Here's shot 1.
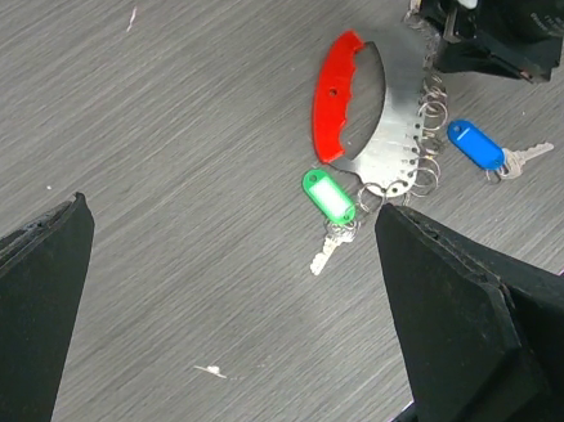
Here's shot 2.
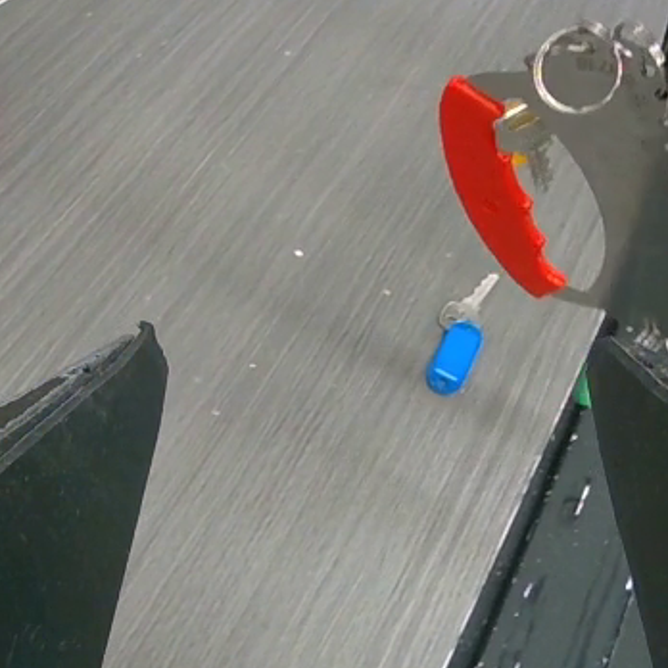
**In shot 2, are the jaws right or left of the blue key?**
Left.

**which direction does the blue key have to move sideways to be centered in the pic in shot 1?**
Left.

